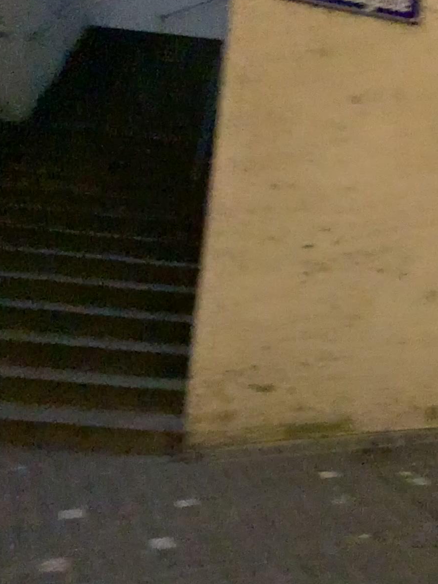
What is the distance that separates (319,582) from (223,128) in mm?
2550

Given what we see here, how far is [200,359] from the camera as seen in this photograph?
14.9 feet

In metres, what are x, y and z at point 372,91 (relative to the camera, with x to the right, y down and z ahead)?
(0.91, -1.19, 4.69)

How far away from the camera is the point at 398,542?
3.39 m

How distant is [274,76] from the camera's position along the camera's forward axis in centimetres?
455

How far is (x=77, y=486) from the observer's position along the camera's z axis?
386cm

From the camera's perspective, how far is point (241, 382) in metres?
4.58

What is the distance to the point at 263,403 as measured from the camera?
460 centimetres

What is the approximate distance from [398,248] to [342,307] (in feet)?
1.63

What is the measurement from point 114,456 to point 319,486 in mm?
1150

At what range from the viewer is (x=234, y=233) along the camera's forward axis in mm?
4535

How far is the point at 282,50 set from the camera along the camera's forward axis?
456 cm

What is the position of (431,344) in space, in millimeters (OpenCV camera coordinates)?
(1296, 321, 4795)

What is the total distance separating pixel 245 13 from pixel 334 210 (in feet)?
4.03

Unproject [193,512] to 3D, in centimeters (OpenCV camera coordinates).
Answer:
(-12, 101, 364)

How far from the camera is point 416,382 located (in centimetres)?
479
